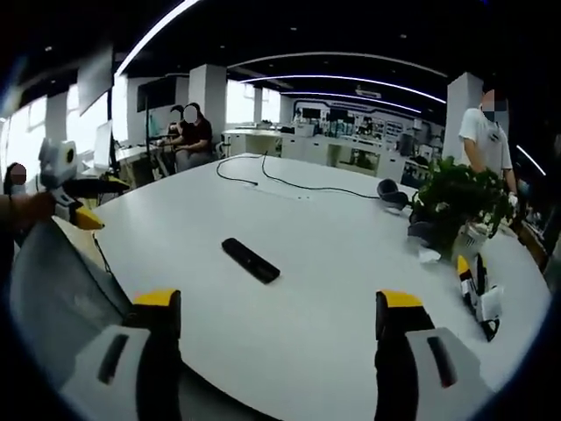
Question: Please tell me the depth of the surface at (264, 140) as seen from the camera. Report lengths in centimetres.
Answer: Roughly 342.3 cm.

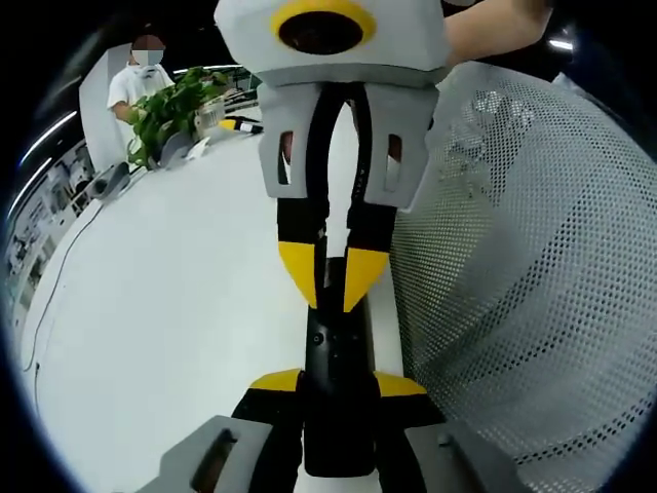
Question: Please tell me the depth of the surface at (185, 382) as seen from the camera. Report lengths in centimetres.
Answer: Roughly 10.8 cm.

